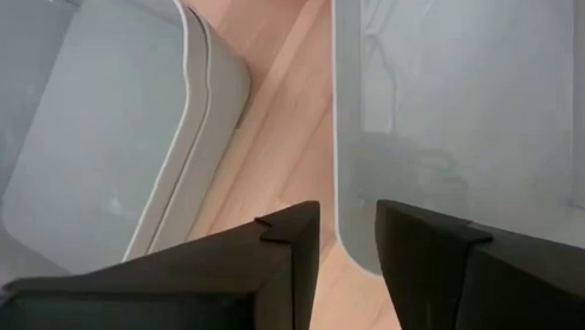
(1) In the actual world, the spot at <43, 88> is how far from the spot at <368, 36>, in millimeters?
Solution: 235 millimeters
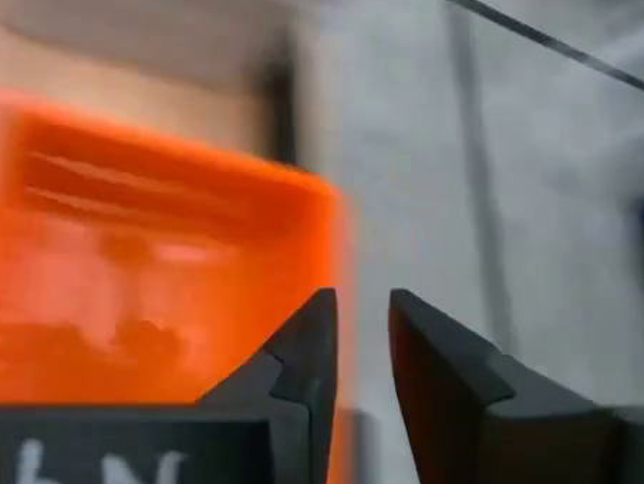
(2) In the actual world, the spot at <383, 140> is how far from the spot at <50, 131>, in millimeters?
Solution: 1204 millimeters
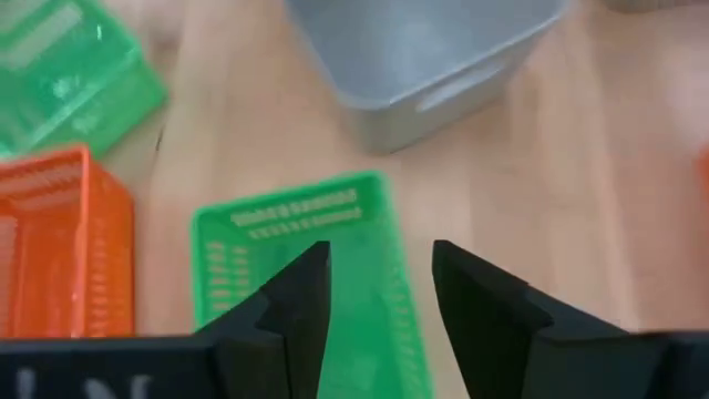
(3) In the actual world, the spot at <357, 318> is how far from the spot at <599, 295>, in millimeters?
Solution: 145 millimeters
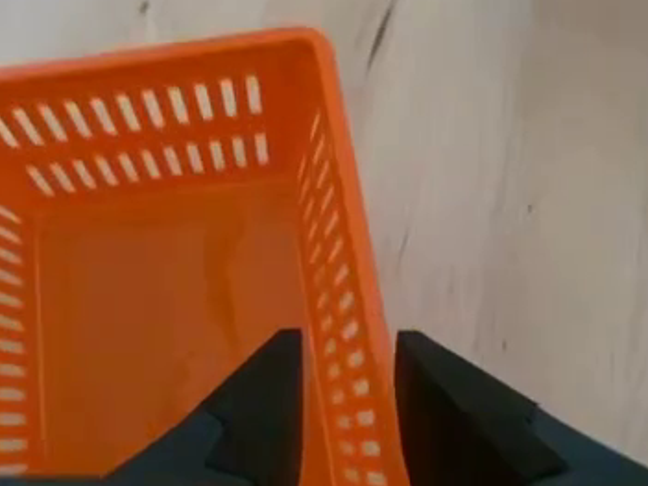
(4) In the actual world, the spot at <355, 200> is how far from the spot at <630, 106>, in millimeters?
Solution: 137 millimeters
